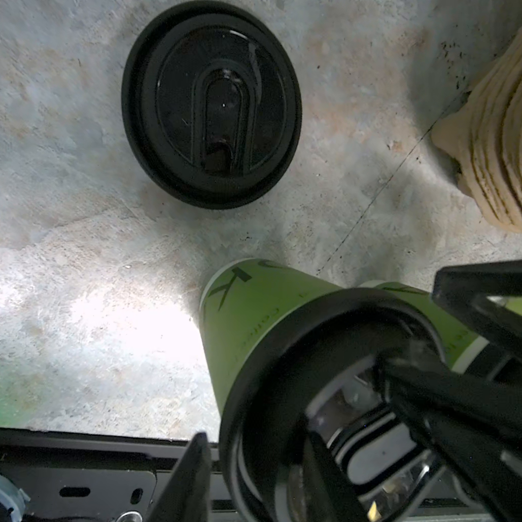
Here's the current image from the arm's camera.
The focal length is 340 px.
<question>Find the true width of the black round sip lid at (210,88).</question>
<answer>0.083 metres</answer>
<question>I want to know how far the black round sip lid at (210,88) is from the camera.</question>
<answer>0.152 metres</answer>
